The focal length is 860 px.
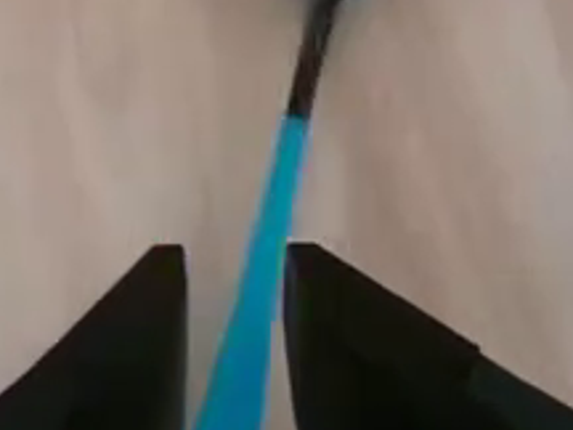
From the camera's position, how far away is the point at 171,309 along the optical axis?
85mm

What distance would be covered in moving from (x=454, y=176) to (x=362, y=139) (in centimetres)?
1.8

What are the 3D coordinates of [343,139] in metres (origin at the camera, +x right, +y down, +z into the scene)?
(0.010, -0.014, 0.156)

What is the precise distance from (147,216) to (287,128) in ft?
0.097

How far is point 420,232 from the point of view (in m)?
0.156

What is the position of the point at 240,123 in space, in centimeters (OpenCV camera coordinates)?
(-0.8, -1.6, 15.3)

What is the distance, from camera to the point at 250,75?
15.5cm

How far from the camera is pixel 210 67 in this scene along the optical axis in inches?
6.04

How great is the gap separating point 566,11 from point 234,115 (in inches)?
2.70

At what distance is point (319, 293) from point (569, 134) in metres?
0.091

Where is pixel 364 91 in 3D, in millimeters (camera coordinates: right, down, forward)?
(14, -23, 159)

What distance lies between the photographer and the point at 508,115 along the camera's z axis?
16.4cm

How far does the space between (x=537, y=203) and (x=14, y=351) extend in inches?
3.72

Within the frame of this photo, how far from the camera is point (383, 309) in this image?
3.48 inches

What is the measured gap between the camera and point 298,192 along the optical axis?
152 mm

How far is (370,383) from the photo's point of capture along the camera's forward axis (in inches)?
3.03

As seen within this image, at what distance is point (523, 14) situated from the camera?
169mm
